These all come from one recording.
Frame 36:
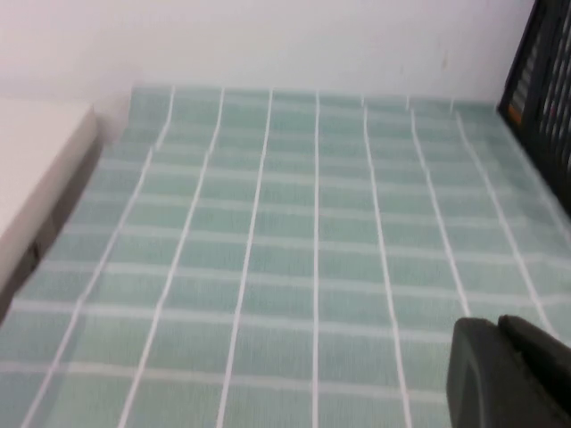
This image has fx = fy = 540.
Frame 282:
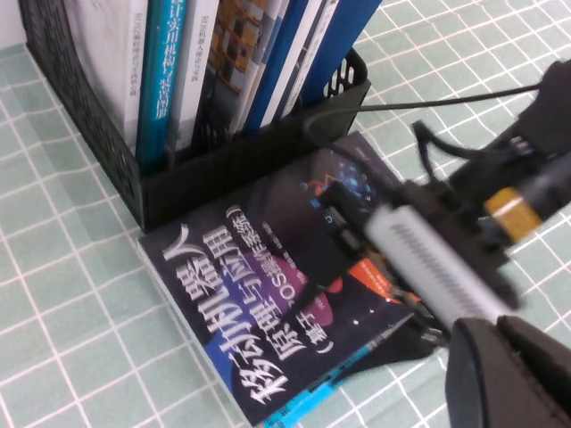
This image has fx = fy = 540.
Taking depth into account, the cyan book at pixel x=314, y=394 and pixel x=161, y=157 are 23.6 centimetres apart.
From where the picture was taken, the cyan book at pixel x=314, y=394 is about 43.1 centimetres away.
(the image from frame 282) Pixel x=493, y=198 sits 33.2 centimetres from the camera.
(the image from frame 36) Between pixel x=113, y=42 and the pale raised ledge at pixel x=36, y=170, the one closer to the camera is the pale raised ledge at pixel x=36, y=170.
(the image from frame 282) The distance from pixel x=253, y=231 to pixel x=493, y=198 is 21.4 centimetres.
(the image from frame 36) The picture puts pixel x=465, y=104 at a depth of 53.8 centimetres.
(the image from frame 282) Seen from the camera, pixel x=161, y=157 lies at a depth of 47.2 centimetres.
